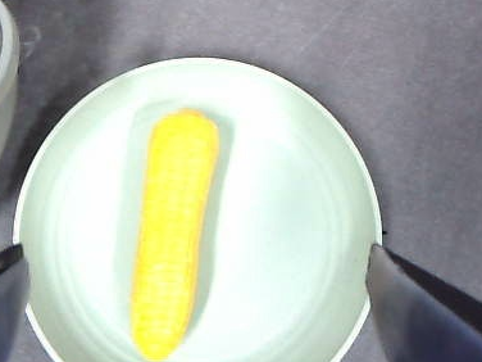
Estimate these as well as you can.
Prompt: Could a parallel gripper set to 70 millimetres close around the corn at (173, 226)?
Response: yes

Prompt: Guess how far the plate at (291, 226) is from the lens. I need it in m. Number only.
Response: 0.337

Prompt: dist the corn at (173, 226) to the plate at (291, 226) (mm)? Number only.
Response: 75

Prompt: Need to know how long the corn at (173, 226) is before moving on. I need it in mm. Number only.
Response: 134

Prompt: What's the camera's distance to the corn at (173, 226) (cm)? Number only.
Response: 30.4

